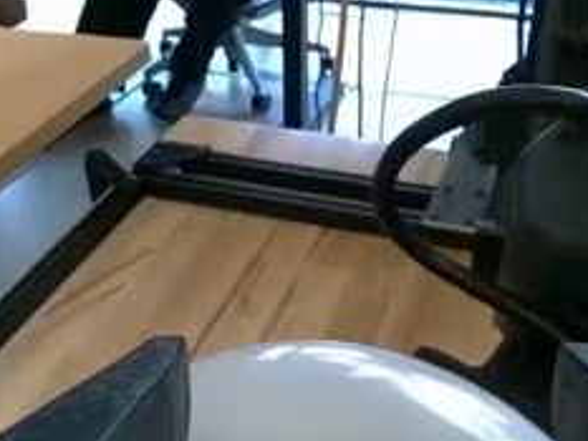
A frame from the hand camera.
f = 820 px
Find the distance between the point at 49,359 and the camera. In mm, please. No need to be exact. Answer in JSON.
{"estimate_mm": 574}
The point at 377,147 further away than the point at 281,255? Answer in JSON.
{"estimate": true}
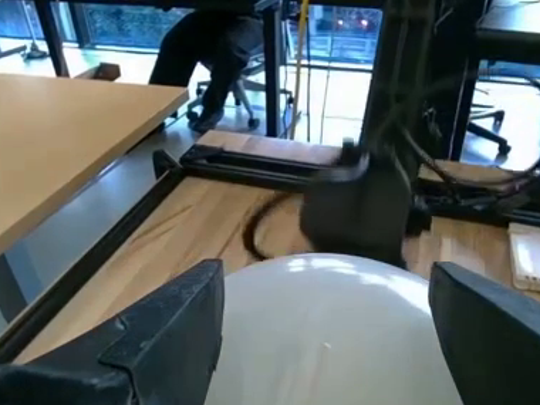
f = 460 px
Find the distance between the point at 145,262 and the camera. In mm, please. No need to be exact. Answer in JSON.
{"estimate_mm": 588}
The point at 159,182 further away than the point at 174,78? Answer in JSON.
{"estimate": false}
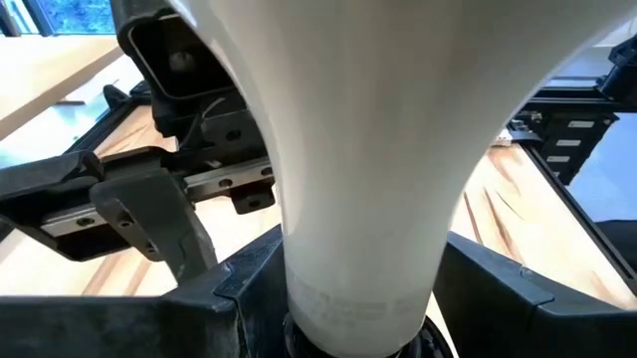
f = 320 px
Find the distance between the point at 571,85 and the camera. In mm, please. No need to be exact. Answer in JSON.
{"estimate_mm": 654}
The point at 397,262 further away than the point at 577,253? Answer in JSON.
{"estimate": false}
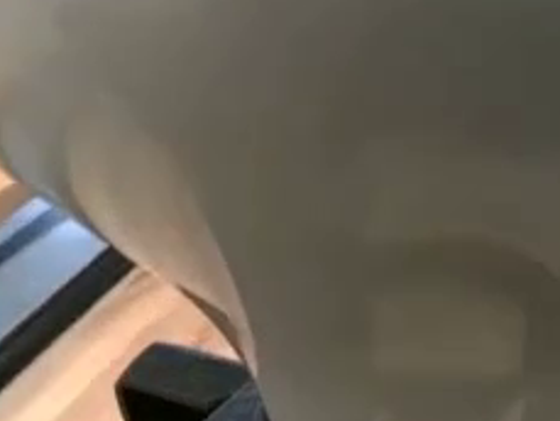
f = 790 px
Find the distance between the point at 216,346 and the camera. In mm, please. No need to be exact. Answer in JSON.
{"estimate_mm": 545}
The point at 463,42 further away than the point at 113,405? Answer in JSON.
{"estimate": false}
